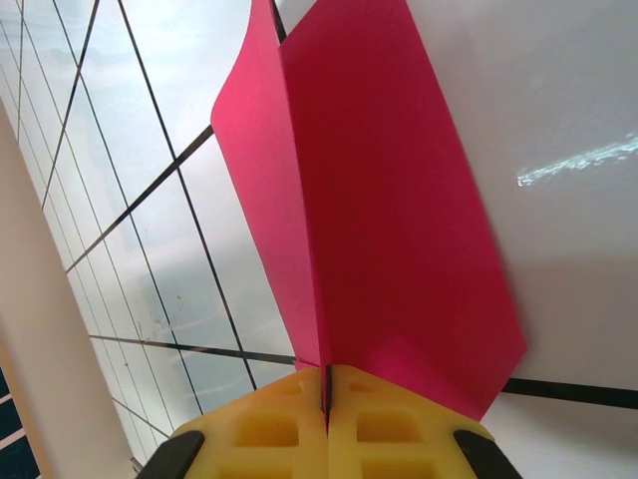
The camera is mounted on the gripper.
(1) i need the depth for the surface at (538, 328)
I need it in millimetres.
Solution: Its depth is about 83 mm.
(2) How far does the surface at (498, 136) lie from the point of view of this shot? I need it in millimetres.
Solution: Its depth is about 78 mm.
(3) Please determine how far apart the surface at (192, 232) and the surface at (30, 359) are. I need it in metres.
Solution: My estimate is 0.549 m.
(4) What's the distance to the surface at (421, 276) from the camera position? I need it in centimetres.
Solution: About 9.3 cm.
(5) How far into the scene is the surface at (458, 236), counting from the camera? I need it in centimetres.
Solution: Roughly 8.5 cm from the viewpoint.
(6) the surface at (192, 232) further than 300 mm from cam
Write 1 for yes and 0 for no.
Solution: 0
